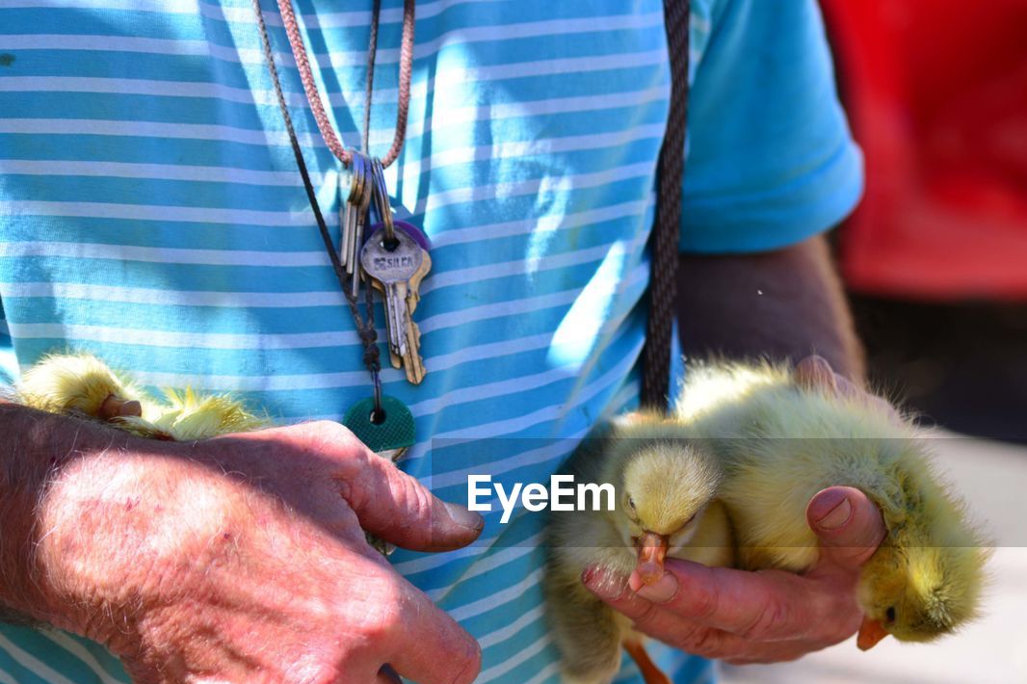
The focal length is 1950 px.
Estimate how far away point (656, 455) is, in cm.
65.7
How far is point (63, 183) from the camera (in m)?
0.580
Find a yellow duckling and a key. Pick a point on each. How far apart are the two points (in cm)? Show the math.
Yellow duckling: at (634, 554), depth ~ 67.1 cm
Key: at (414, 294), depth ~ 61.3 cm
Gap in the image plane ~ 10.9 cm
Depth gap = 67.1 - 61.3 = 5.8 cm
Total distance = sqrt(gap in the image plane**2 + depth gap**2) = sqrt(10.9**2 + 5.8**2) = 12.3 cm
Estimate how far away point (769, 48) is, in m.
0.747
